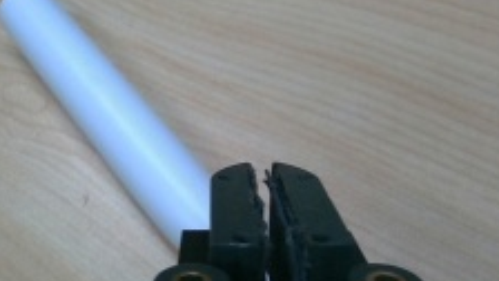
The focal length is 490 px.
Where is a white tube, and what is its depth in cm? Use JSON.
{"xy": [105, 114], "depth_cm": 17.2}
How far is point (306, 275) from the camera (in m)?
0.07
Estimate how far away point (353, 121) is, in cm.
17.9
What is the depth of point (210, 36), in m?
0.21
